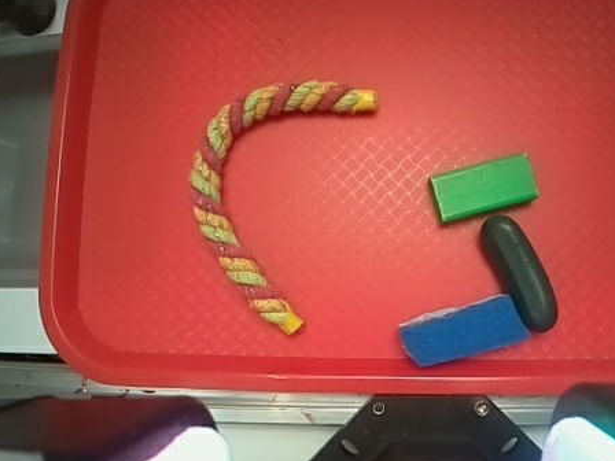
Side to side, the width of the blue sponge block at pixel (461,329) is about 29mm.
The segment joining the tray at pixel (361,354) and the blue sponge block at pixel (461,329) has a length of 63mm.
The longest visible dimension of the plastic pickle is 71mm.
The plastic pickle measures 24mm across.
The estimated length of the green block at pixel (483,188) is 62mm.
The actual distance between the plastic pickle at pixel (520,272) and the green block at pixel (483,188) is close to 56mm.
